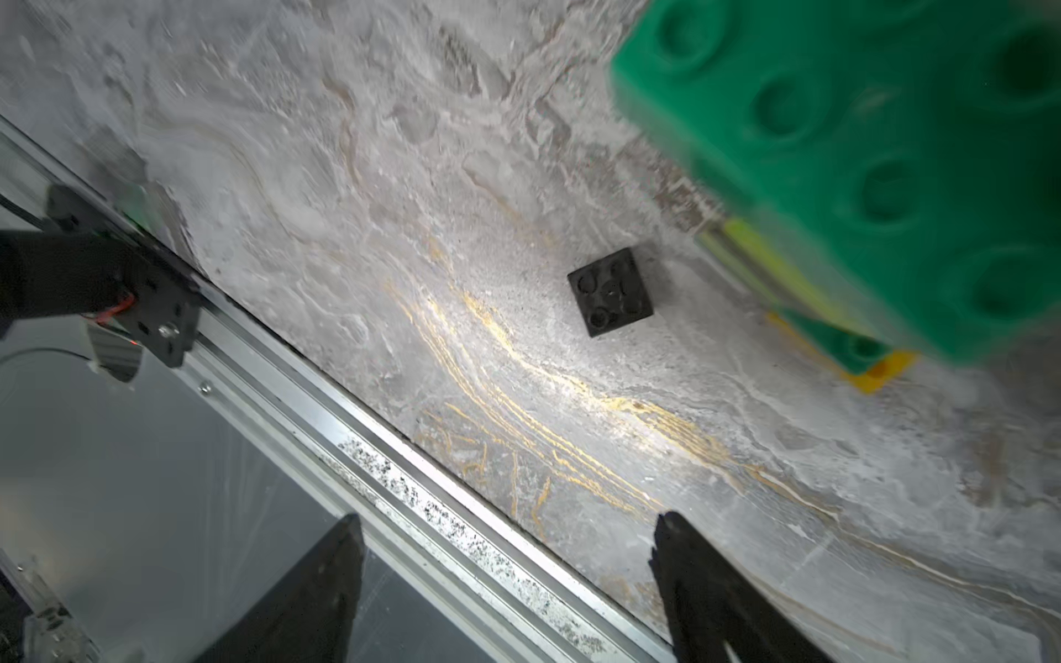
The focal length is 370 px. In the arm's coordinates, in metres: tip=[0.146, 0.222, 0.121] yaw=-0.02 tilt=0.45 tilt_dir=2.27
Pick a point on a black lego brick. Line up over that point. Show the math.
Black lego brick: at (605, 284)
Spot straight below the gripper: (581, 396)
Error right in the picture ≈ 0.012 m
Error up in the picture ≈ 0.058 m
Picture right, in the arm's axes = (cos(yaw), sin(yaw)) = (cos(-0.02), sin(-0.02)) = (1.000, -0.020)
Picture up, in the arm's axes = (-sin(yaw), cos(yaw)) = (0.020, 1.000)
Move = error right × picture right + error up × picture up = 0.012 × (1.000, -0.020) + 0.058 × (0.020, 1.000) = (0.013, 0.058) m
New position = tip + move = (0.146, 0.222) + (0.013, 0.058) = (0.159, 0.280) m
Distance to move = √(0.013² + 0.058²) = 0.059 m
Lined up before the move (within 0.02 m)? 0.059 ≥ 0.02, so no
